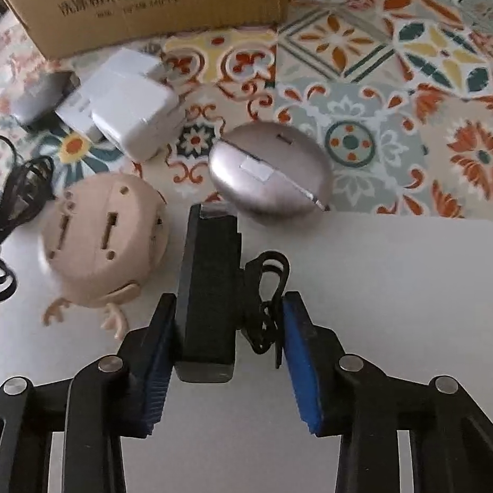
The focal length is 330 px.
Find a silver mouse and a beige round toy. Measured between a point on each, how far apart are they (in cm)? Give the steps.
Silver mouse: at (267, 168), depth ≈ 14.3 cm
Beige round toy: at (105, 230), depth ≈ 14.1 cm
Gap in the image plane ≈ 7.8 cm
Depth gap = 14.3 - 14.1 = 0.2 cm
Straight-line distance = √(gap in the image plane² + depth gap²) = √(7.8² + 0.2²) = 7.8 cm
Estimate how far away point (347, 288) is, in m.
0.15
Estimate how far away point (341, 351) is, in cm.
8.3
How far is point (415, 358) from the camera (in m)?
0.13
